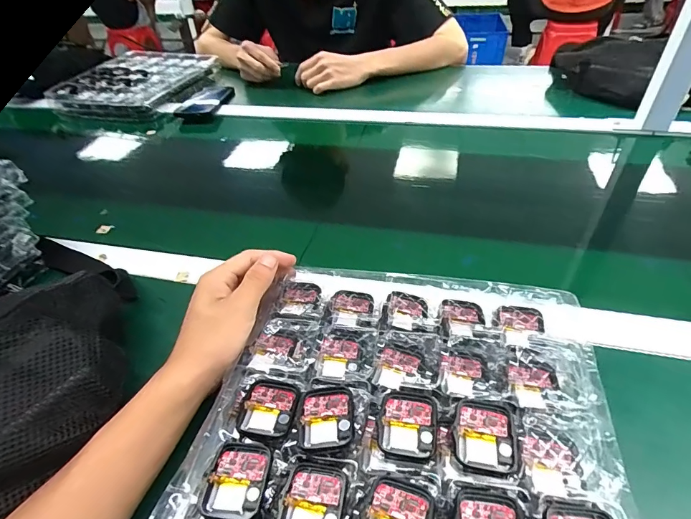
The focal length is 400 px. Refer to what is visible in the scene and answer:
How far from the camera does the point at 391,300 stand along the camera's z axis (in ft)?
1.17

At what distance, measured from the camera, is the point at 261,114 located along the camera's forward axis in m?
0.92

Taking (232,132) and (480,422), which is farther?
(232,132)

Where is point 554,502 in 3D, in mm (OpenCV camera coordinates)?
(119, 139, 230)

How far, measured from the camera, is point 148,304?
42.9 centimetres

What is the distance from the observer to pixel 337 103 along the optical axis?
88.8 centimetres

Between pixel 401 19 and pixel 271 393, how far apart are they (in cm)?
99.5

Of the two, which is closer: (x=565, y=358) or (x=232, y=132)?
(x=565, y=358)

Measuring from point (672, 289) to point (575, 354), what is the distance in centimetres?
60.0

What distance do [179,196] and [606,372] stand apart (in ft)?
3.30

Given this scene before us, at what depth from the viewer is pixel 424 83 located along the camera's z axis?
966mm

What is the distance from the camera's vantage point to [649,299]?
75.6cm

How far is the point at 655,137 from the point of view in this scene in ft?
2.09

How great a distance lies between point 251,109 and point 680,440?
0.88 m

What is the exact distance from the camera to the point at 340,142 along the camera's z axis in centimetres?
116.5

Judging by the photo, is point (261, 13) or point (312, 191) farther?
point (312, 191)

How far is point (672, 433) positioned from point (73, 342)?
0.46m

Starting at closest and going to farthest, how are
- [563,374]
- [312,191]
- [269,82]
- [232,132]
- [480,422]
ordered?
[480,422] < [563,374] < [232,132] < [269,82] < [312,191]

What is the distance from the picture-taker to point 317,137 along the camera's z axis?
1.12 m

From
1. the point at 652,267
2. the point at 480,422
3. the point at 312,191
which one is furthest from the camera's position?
the point at 312,191

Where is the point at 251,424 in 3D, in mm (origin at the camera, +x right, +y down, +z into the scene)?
(-64, 112, 273)

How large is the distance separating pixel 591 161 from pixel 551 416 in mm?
622

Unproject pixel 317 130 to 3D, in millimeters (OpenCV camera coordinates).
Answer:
(-78, -356, 1111)
